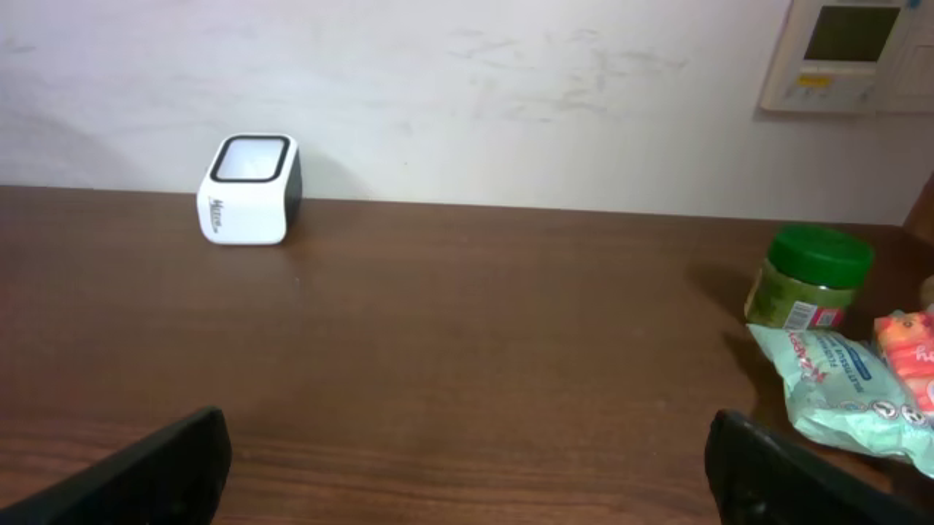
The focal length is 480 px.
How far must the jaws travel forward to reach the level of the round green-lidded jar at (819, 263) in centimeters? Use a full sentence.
The approach-axis offset between the TCP and the round green-lidded jar at (819, 263) is 24.8 centimeters.
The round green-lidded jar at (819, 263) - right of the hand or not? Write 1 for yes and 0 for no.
1
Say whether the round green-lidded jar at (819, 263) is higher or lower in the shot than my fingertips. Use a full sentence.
The round green-lidded jar at (819, 263) is higher in the shot.
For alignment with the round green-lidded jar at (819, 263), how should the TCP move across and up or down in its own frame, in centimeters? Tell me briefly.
Go 26.4 centimeters to the right and 7.5 centimeters down.
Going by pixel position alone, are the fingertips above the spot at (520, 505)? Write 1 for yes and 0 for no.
1.
